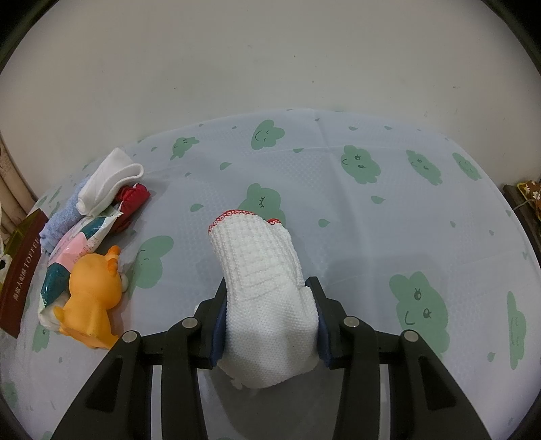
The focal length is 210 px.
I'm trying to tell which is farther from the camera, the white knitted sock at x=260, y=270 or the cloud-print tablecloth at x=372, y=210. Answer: The cloud-print tablecloth
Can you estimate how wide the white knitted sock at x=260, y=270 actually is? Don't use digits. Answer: Four centimetres
